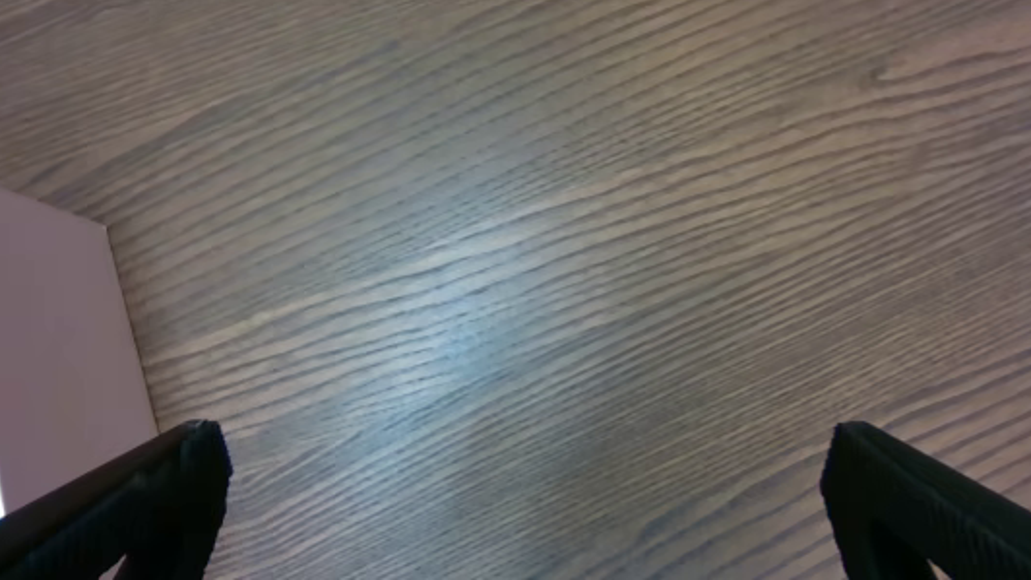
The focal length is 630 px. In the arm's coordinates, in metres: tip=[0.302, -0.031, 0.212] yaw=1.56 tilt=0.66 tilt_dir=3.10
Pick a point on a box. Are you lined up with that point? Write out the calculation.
Box: at (20, 257)
Spot straight below the gripper: (503, 401)
Offset right in the picture ≈ -0.201 m
Offset up in the picture ≈ 0.057 m
Picture right, in the arm's axes = (cos(yaw), sin(yaw)) = (cos(1.56), sin(1.56)) = (0.011, 1.000)
Picture up, in the arm's axes = (-sin(yaw), cos(yaw)) = (-1.000, 0.011)
Move = offset right * picture right + offset up * picture up = -0.201 * (0.011, 1.000) + 0.057 * (-1.000, 0.011) = (-0.059, -0.200) m
Goal = tip + move = (0.302, -0.031) + (-0.059, -0.200) = (0.243, -0.231) m
Length of the move = sqrt((-0.059)^2 + (-0.200)^2) = 0.209 m
Lined up (within 0.02 m)? 0.209 >= 0.02, so no
